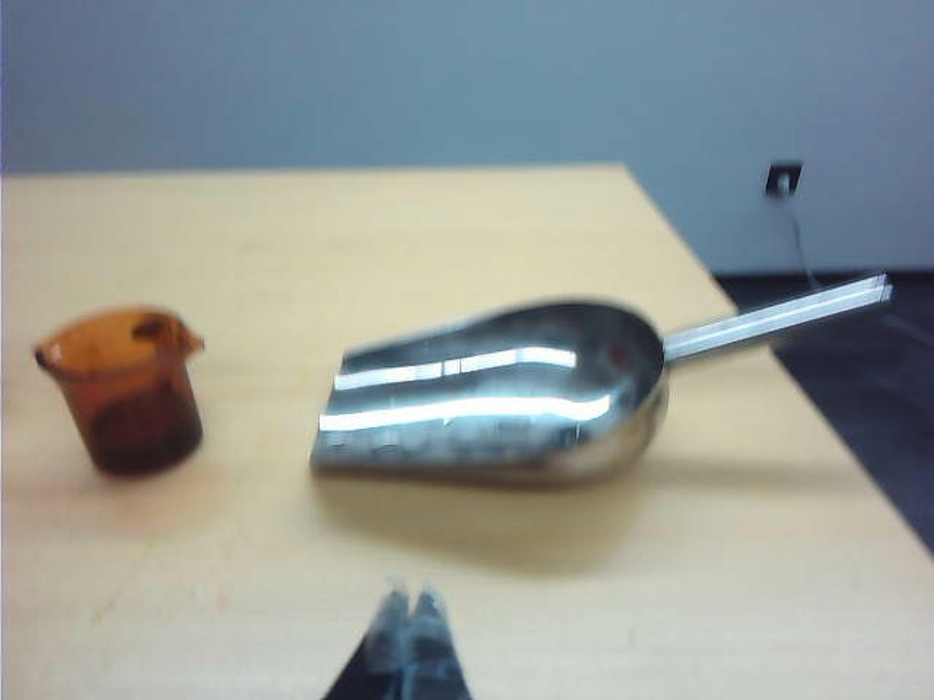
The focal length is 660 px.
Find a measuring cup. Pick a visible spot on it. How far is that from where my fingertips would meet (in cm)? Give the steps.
Where the fingertips would meet: pixel (413, 606), depth ≈ 9.6 cm
Measuring cup: pixel (151, 426), depth ≈ 29.6 cm
Ahead = object depth - fingertip depth = 29.6 - 9.6 = 20.0 cm
Right of the fingertips ≈ -13.5 cm
Down from the fingertips ≈ -0.2 cm
Total distance = √(ahead² + right² + down²) = √(20.0² + (-13.5)² + (-0.2)²) = 24.1 cm
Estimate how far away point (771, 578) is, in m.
0.26
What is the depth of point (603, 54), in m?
1.53
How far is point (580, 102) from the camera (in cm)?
158.8
